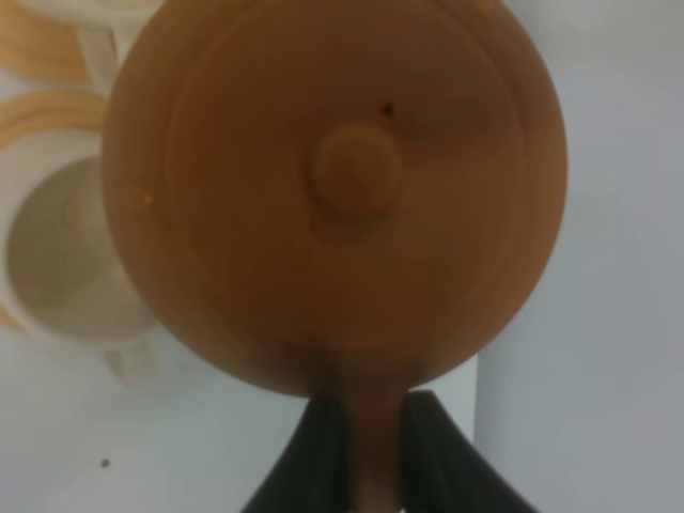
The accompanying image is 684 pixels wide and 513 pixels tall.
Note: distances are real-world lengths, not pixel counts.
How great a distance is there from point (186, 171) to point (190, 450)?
6.14 inches

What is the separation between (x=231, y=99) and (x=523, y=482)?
1.046 ft

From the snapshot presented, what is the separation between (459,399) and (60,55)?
26.6 centimetres

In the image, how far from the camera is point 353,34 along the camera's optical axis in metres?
0.122

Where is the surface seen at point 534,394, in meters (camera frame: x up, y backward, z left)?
(-0.073, -0.353, -0.106)

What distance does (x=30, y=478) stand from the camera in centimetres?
20.5

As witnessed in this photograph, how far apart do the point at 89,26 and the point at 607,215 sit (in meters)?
0.238

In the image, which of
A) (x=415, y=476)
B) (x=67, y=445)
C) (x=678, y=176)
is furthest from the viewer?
(x=678, y=176)

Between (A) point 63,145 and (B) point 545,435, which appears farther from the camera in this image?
(B) point 545,435

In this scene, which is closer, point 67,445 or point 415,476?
point 415,476

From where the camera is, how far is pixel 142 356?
0.221 meters

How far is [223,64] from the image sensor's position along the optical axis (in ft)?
0.392

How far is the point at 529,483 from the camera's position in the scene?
1.202 ft

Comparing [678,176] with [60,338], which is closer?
[60,338]

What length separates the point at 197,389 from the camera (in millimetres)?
240

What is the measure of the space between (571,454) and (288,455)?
293 millimetres

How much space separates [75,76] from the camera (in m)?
0.180

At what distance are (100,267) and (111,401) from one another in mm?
54

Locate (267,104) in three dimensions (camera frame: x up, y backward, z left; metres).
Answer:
(0.029, -0.120, 0.013)

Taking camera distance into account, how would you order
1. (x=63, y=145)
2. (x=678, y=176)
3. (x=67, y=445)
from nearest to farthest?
(x=63, y=145)
(x=67, y=445)
(x=678, y=176)

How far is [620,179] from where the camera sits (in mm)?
296

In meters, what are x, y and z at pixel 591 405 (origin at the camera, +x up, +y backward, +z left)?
(-0.074, -0.332, -0.129)

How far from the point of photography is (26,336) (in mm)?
194
